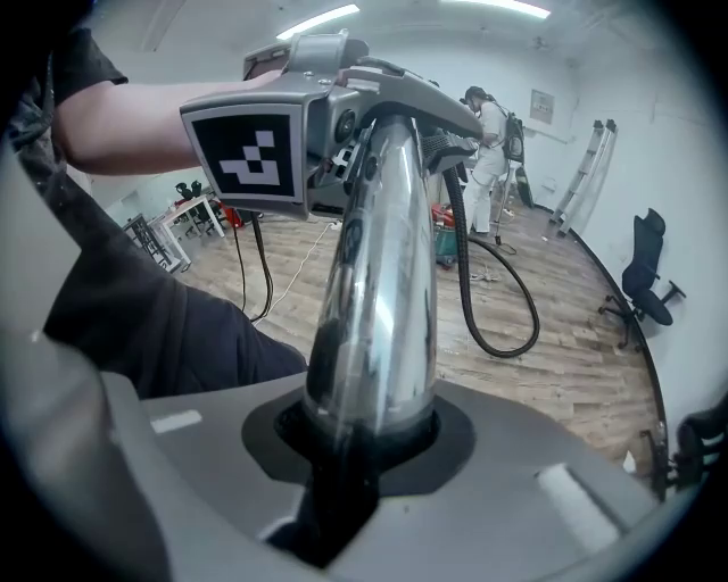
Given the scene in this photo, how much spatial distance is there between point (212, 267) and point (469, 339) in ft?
8.623

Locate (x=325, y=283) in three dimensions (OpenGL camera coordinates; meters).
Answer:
(-0.299, 0.007, -1.331)

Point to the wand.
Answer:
(380, 296)

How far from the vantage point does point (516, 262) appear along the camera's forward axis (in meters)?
1.340

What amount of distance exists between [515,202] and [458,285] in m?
2.931

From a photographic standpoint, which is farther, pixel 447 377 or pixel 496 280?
pixel 496 280

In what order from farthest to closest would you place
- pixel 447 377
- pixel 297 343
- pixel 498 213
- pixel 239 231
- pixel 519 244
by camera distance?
pixel 239 231 → pixel 498 213 → pixel 519 244 → pixel 297 343 → pixel 447 377

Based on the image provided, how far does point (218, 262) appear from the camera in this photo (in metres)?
1.754

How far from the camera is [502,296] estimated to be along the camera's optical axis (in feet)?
3.548

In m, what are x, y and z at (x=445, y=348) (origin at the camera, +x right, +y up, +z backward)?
(0.453, -0.357, -0.879)

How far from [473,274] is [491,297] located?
0.252 meters

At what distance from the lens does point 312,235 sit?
1.913 meters

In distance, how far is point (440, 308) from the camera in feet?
3.522

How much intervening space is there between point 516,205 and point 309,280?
147.59 inches

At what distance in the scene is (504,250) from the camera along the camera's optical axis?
1.474 metres

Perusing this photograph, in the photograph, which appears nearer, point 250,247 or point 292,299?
point 292,299

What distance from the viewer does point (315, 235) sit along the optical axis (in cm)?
190.7

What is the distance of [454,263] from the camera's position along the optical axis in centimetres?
134.3
